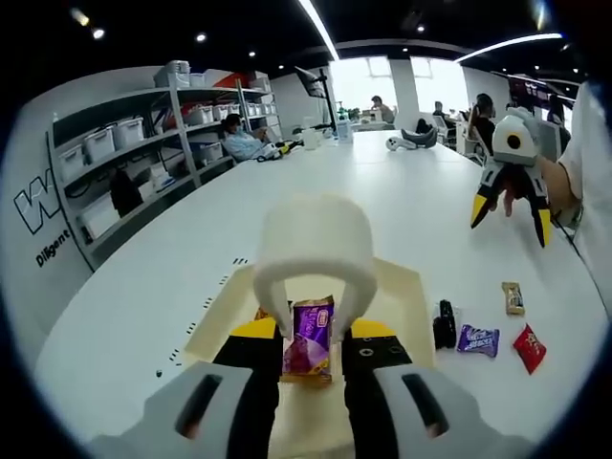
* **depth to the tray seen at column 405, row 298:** 6.5 inches
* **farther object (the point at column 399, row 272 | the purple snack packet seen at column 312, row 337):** the point at column 399, row 272
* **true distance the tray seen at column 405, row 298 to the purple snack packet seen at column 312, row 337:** 3.6 inches
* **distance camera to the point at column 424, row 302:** 5.3 inches
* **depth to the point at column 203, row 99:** 93.1 inches
